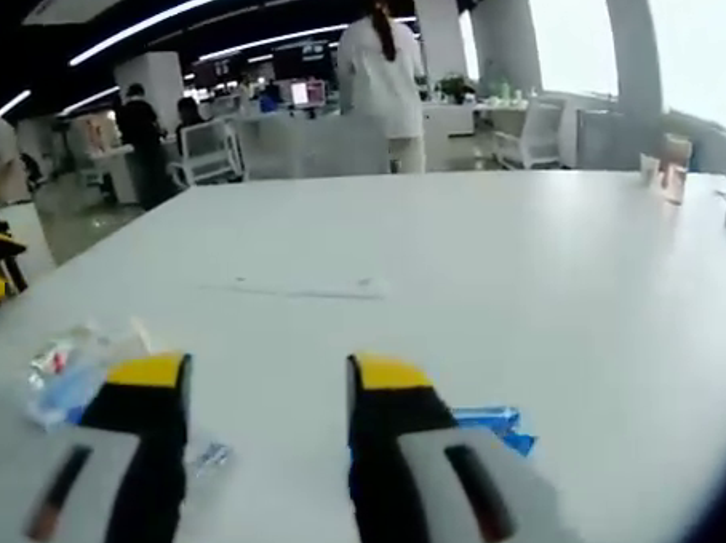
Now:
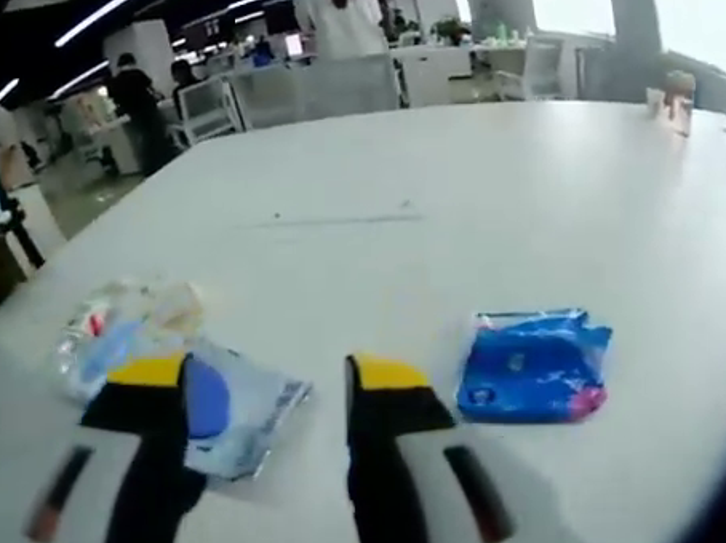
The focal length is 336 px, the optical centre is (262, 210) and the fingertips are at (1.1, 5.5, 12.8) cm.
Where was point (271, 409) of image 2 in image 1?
[198, 461]
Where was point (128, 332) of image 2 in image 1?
[84, 375]
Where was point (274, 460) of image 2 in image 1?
[199, 503]
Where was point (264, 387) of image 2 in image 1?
[197, 442]
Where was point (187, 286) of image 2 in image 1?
[141, 342]
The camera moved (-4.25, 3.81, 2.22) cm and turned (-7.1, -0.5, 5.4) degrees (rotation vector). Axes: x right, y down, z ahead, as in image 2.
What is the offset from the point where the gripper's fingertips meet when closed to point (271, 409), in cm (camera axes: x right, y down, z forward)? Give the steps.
Match in image 1: (198, 461)
Lens distortion: too large to triangulate
Depth ≈ 23.1 cm
Right of the camera ≈ 0.7 cm
Down from the camera ≈ 15.7 cm
From the fingertips = (right, down, depth) - fingertips = (0.7, 15.7, 23.1) - (1.1, 5.5, 12.8) = (-0.4, 10.2, 10.3) cm
Is that point where the fingertips would close? no
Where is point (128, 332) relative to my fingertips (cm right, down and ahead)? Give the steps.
Match in image 1: (84, 375)
Lens distortion: too large to triangulate
Depth ≈ 30.9 cm
Right of the camera ≈ -13.7 cm
Down from the camera ≈ 12.6 cm
From the fingertips = (right, down, depth) - fingertips = (-13.7, 12.6, 30.9) - (1.1, 5.5, 12.8) = (-14.8, 7.1, 18.1) cm
Is that point where the fingertips would close? no
